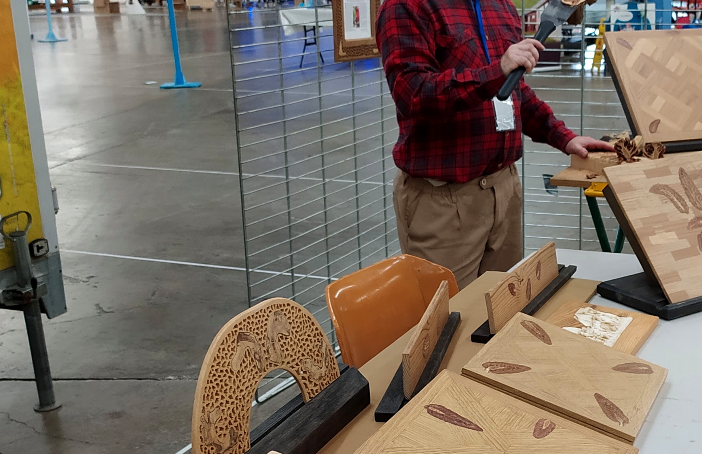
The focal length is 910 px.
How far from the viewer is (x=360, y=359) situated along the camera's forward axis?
74.7 inches

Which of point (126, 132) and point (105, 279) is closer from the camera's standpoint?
point (105, 279)

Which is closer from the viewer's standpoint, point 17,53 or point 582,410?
point 582,410

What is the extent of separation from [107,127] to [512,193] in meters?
6.30

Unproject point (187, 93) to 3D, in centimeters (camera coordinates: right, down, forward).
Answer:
(-167, -140, 997)

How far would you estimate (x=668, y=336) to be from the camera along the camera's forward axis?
62.3 inches

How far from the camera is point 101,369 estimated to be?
348cm

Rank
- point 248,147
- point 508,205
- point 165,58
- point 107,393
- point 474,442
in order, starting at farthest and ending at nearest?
point 165,58 → point 248,147 → point 107,393 → point 508,205 → point 474,442

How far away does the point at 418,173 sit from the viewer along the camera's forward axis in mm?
2410

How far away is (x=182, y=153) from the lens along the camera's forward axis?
7149 mm

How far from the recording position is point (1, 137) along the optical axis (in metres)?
2.72

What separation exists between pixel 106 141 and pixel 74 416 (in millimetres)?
4857

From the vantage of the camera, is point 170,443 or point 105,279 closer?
point 170,443

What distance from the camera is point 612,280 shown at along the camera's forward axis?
71.6 inches

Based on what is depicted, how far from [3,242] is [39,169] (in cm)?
24

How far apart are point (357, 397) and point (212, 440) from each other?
285 mm

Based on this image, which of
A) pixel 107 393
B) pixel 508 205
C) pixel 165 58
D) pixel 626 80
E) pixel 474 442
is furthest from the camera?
pixel 165 58

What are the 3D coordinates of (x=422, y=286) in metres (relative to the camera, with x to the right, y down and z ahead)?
(0.17, 0.14, 2.11)

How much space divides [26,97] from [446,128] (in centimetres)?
124

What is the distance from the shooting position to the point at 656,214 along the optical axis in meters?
1.70

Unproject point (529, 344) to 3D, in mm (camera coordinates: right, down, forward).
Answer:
(282, 186, 1412)

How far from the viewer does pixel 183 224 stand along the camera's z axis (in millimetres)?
5312

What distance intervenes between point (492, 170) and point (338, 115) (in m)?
5.84
